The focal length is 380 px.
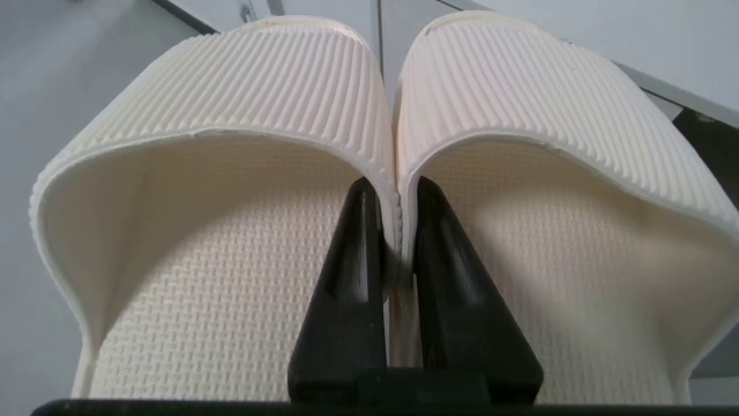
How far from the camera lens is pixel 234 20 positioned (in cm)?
92.8

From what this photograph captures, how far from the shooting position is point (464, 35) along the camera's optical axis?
0.634 feet

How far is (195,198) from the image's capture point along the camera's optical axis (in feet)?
0.731

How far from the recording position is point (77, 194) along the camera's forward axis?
15.6 cm

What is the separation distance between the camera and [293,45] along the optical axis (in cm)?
18.9

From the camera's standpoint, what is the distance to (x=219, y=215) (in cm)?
22.8

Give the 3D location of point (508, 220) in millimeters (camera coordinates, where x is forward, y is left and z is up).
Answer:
(200, -75, -7)

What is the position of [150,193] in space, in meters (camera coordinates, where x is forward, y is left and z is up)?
(0.215, 0.124, 0.008)

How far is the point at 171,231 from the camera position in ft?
0.706

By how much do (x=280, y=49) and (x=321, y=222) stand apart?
9.8 cm

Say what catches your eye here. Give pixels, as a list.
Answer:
- slippers (266, 104)

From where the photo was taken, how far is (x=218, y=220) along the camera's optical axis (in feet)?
0.744
